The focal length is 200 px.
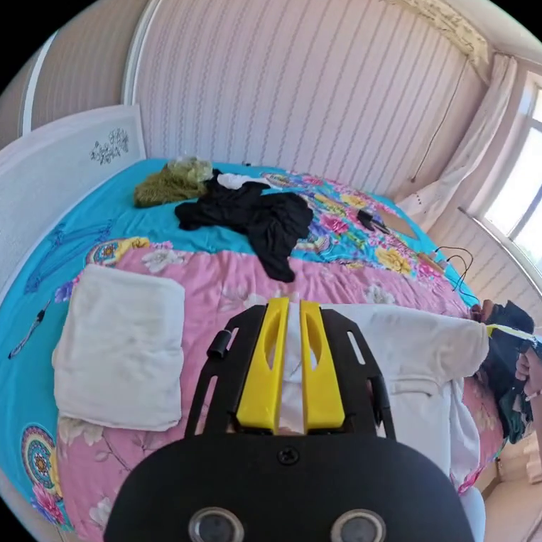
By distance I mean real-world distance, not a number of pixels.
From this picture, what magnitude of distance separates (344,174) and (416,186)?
2.983 feet

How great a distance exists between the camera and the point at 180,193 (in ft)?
3.383

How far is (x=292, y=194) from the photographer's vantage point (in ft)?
3.660

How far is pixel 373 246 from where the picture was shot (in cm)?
102.9

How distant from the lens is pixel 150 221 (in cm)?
85.4

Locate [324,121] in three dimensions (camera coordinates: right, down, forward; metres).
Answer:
(0.429, -1.362, 1.500)

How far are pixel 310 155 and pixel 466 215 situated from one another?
1737 millimetres

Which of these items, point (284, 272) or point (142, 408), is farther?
point (284, 272)

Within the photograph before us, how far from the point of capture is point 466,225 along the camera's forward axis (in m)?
1.441

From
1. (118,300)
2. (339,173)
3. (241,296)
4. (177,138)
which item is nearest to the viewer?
(118,300)

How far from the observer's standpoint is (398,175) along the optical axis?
5.831 feet

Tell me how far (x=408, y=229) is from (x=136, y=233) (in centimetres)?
186.3

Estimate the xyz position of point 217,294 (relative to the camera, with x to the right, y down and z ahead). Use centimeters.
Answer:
(-16.0, 6.6, 58.1)

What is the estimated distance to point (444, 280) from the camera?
97.4 centimetres

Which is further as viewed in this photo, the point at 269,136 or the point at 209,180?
the point at 269,136

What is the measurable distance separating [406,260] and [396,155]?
1.371 meters

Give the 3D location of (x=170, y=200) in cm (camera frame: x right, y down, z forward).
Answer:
(-53.7, -38.2, 98.8)

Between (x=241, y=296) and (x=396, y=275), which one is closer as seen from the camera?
(x=241, y=296)

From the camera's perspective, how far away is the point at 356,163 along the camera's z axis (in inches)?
68.92

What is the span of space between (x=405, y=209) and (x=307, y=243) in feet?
5.343

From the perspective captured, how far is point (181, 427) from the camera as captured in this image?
0.302 meters

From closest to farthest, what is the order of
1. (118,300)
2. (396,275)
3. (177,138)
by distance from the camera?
(118,300) < (396,275) < (177,138)

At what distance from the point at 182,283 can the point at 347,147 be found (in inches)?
74.41
